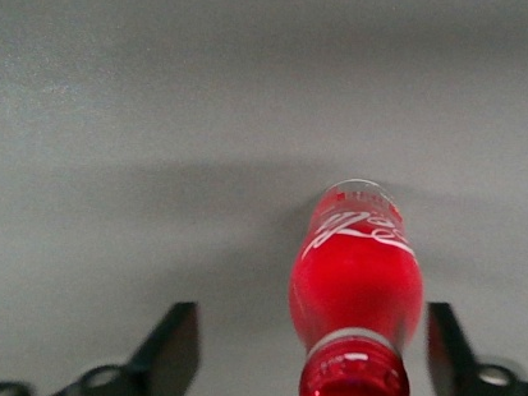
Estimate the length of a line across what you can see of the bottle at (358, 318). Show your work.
Physical size ≈ 4.1 cm
Endpoints: (292, 318), (418, 318)
Apparent size = 418 - 292 = 126 px
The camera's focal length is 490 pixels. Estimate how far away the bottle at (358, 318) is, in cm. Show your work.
Distance from the camera = focal length × physical size / apparent size = 490 × 4.1 / 126 = 15.9 cm
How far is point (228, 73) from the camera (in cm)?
28.4
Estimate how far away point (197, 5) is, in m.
0.280
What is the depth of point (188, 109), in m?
0.286
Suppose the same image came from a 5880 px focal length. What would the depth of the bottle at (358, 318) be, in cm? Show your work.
Distance from the camera = focal length × physical size / apparent size = 5880 × 4.1 / 126 = 191.3 cm
